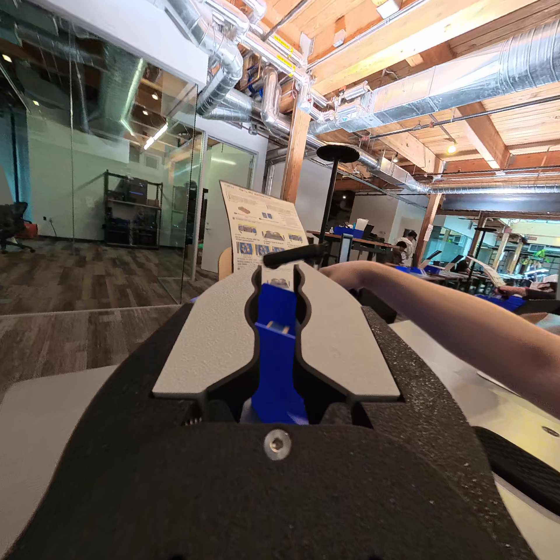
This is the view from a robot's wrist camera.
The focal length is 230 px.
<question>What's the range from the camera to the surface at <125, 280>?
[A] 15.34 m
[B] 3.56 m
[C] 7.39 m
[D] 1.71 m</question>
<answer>B</answer>
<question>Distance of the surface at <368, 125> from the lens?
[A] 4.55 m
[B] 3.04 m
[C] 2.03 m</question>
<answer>B</answer>
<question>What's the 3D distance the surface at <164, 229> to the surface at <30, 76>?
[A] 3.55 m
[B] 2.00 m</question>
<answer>A</answer>
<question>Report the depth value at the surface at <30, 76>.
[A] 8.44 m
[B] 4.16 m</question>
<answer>B</answer>
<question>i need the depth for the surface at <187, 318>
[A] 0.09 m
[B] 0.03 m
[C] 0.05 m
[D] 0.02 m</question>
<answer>A</answer>
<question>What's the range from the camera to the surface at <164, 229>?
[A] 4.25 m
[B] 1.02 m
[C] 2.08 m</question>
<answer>A</answer>
